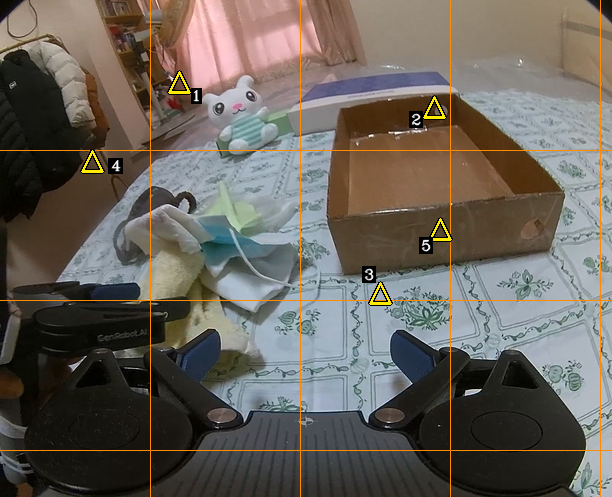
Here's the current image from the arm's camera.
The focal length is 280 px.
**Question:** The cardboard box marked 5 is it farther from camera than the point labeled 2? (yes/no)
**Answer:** No

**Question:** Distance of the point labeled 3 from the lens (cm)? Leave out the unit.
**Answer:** 23.7

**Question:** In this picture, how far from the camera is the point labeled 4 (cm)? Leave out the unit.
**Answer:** 122.0

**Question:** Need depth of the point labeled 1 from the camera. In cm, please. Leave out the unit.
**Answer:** 178.9

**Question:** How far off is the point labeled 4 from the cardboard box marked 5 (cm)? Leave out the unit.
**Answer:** 174.1

